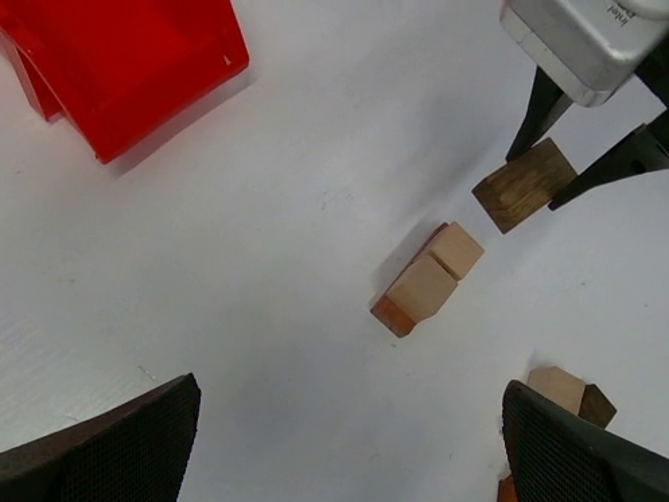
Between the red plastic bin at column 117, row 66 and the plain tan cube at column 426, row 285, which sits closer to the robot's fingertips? the plain tan cube
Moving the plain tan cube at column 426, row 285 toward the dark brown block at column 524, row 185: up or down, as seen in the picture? up
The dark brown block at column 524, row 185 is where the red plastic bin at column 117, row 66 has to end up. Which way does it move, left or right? right
